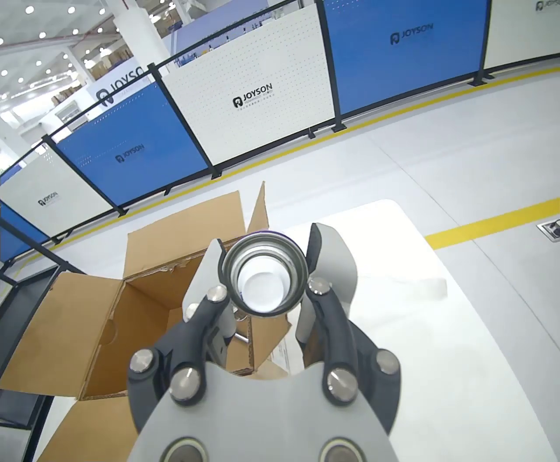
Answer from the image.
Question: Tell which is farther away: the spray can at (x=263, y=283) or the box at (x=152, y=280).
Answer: the box

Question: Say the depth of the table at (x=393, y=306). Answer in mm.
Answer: 377mm

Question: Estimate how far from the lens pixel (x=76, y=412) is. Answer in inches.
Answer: 11.0in

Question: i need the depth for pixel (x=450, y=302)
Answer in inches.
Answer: 13.7in

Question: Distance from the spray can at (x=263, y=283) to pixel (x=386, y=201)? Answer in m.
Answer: 0.537m

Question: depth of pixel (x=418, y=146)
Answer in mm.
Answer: 1563mm

